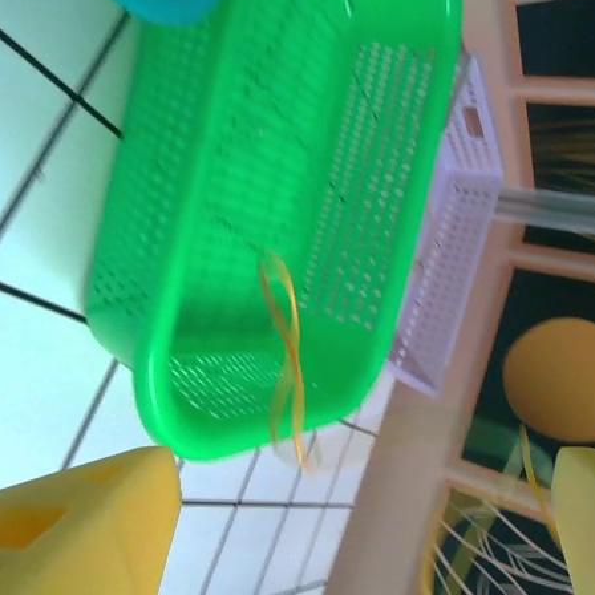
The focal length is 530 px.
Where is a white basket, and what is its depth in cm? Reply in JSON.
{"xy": [468, 175], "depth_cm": 76.4}
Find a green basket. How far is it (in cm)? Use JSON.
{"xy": [284, 124], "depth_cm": 41.2}
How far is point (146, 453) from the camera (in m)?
0.086
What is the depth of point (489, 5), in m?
0.540
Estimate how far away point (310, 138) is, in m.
0.444
